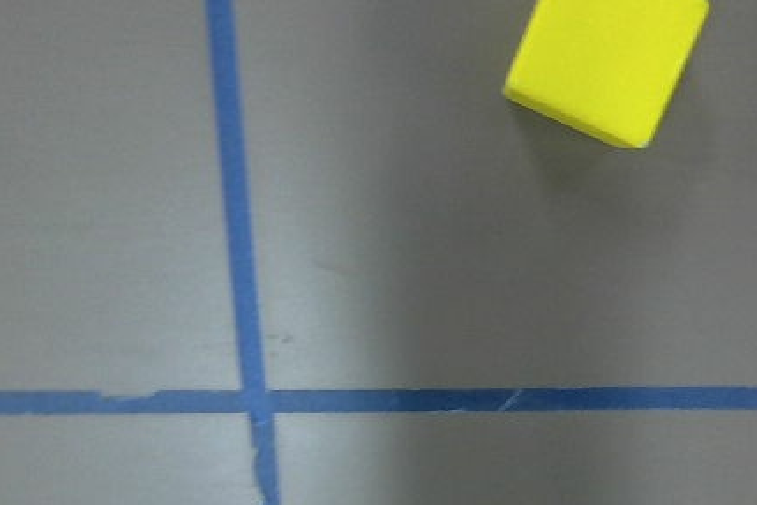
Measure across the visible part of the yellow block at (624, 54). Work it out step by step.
Real size: about 5.0 cm
Edge pixels: (533, 13), (678, 78)
Size in pixels = sqrt((678 - 533)^2 + (78 - 13)^2) = 159 px
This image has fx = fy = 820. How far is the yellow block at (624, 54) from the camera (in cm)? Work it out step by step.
Depth = focal length * real size / size in pixels = 820 * 5.0 / 159 = 25.8 cm
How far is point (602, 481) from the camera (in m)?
0.34
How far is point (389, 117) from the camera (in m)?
0.31
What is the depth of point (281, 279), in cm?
32.3
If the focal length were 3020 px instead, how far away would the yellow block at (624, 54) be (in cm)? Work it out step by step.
Depth = focal length * real size / size in pixels = 3020 * 5.0 / 159 = 95.0 cm
